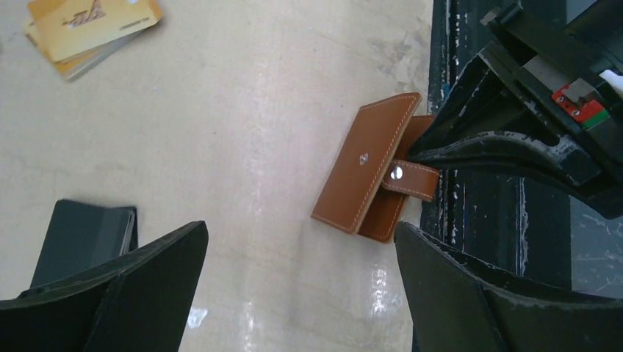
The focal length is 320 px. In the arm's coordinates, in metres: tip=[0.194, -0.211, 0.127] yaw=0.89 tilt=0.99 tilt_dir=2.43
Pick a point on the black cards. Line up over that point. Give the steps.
Black cards: pixel (80, 239)
Where the gripper would land: (296, 228)
Error right in the image ≈ -0.161 m
Error up in the image ≈ -0.009 m
Image right, in the arm's axes = (cos(yaw), sin(yaw)) = (cos(0.89), sin(0.89)) = (0.629, 0.777)
Image up, in the arm's axes = (-sin(yaw), cos(yaw)) = (-0.777, 0.629)
Move = error right × image right + error up × image up = -0.161 × (0.629, 0.777) + (-0.009) × (-0.777, 0.629) = (-0.094, -0.131) m
Goal = tip + move = (0.194, -0.211) + (-0.094, -0.131) = (0.100, -0.342) m
Distance to move = √((-0.094)² + (-0.131)²) = 0.161 m
Already lined up (within 0.02 m)? 0.161 ≥ 0.02, so no
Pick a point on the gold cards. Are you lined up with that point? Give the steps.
Gold cards: pixel (88, 30)
Where the gripper would land: (296, 228)
Error right in the image ≈ -0.171 m
Error up in the image ≈ 0.156 m
Image right, in the arm's axes = (cos(yaw), sin(yaw)) = (cos(0.89), sin(0.89)) = (0.629, 0.777)
Image up, in the arm's axes = (-sin(yaw), cos(yaw)) = (-0.777, 0.629)
Move = error right × image right + error up × image up = -0.171 × (0.629, 0.777) + 0.156 × (-0.777, 0.629) = (-0.229, -0.035) m
Goal = tip + move = (0.194, -0.211) + (-0.229, -0.035) = (-0.035, -0.246) m
Distance to move = √((-0.229)² + (-0.035)²) = 0.232 m
Lined up (within 0.02 m)? 0.232 ≥ 0.02, so no
